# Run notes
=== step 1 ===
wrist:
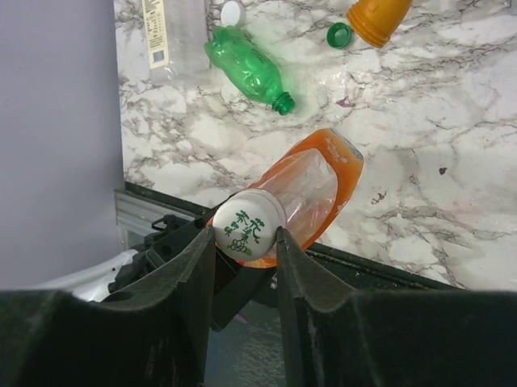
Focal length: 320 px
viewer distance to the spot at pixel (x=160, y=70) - 0.49 m
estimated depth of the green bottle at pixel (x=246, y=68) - 0.43 m
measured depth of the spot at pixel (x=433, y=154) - 0.37 m
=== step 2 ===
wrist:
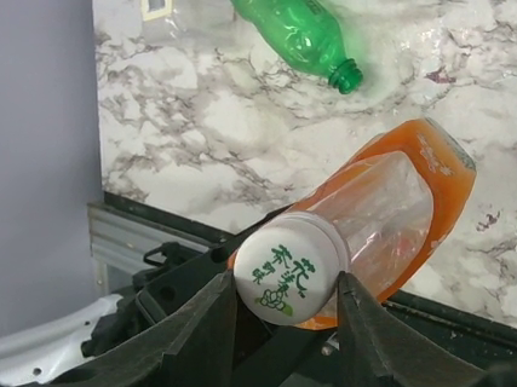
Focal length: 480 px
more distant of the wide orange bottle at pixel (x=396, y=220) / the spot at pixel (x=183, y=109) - the spot at pixel (x=183, y=109)
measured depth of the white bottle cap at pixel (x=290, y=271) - 0.13 m
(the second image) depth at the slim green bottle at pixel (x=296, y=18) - 0.44 m
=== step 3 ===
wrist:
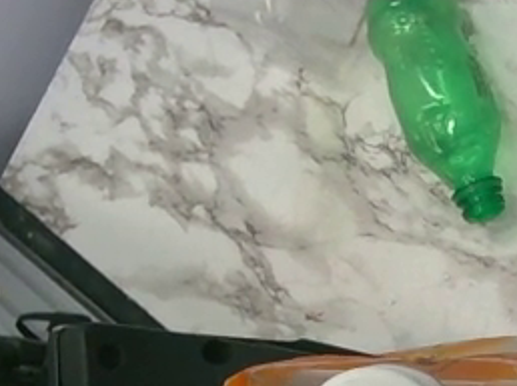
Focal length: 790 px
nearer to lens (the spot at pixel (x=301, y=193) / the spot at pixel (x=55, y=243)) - the spot at pixel (x=301, y=193)
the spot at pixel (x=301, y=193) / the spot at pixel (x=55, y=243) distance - 0.25 m
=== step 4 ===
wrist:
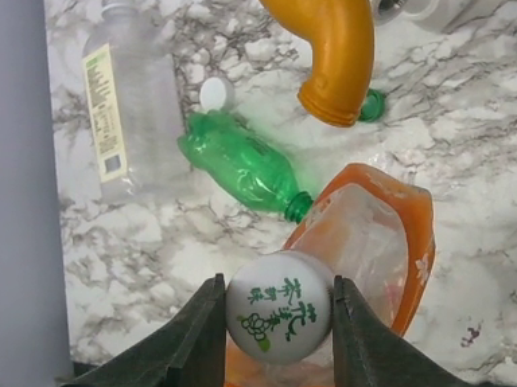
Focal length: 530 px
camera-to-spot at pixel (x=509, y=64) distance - 0.39 m
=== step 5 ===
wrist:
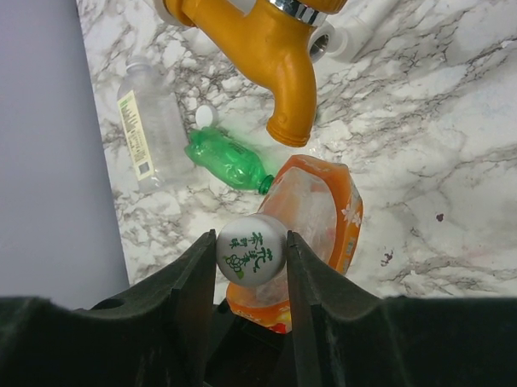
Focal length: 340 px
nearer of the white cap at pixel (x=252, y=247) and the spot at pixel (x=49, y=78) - the white cap at pixel (x=252, y=247)
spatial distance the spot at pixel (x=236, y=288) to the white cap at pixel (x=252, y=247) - 0.06 m
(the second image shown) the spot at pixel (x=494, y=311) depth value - 0.41 m
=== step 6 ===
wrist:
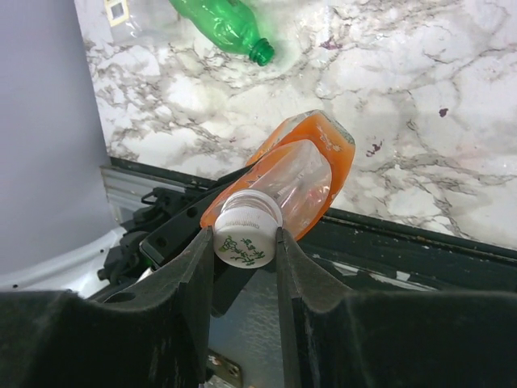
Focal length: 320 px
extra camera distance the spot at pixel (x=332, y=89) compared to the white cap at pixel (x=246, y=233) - 0.25 m
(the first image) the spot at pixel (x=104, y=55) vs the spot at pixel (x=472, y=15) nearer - the spot at pixel (x=472, y=15)
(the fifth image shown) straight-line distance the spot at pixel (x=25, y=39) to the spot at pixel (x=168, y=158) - 0.44 m
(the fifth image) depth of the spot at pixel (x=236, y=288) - 0.19 m
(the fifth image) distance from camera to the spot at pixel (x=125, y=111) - 0.55 m
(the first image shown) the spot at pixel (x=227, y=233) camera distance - 0.14 m
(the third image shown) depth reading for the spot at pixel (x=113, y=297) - 0.67 m
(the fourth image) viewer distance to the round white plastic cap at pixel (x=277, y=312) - 0.14 m
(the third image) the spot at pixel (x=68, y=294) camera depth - 0.70 m
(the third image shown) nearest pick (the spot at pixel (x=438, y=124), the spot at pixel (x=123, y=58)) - the spot at pixel (x=438, y=124)
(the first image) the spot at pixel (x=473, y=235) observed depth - 0.37 m
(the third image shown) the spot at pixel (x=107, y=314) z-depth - 0.66 m
